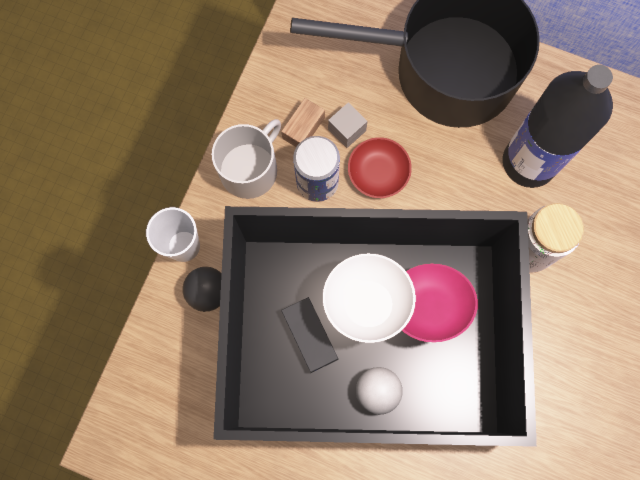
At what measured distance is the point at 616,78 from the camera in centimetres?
122.3

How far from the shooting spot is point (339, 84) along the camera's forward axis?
1.225m

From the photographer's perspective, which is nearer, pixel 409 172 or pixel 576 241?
pixel 576 241

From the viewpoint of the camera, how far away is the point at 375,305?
3.442 feet

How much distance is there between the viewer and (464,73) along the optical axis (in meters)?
1.223

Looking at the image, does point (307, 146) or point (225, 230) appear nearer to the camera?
point (225, 230)

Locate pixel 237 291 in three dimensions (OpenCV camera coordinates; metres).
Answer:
(-0.116, 0.072, 1.065)

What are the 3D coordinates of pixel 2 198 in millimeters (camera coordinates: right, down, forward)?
(-906, -118, 2162)

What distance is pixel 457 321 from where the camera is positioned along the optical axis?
1.049m

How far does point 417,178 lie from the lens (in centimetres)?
118.9

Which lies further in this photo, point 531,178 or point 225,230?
point 531,178

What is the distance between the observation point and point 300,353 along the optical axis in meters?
1.128

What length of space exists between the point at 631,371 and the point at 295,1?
0.787m

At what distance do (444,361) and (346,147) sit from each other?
0.364m

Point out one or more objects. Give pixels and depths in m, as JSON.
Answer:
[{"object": "cup", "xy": [173, 234], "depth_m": 1.164}, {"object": "can", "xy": [316, 168], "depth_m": 1.066}]

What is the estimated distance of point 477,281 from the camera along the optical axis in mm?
1150

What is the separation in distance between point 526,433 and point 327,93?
1.984 ft

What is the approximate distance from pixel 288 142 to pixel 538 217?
40.9 cm
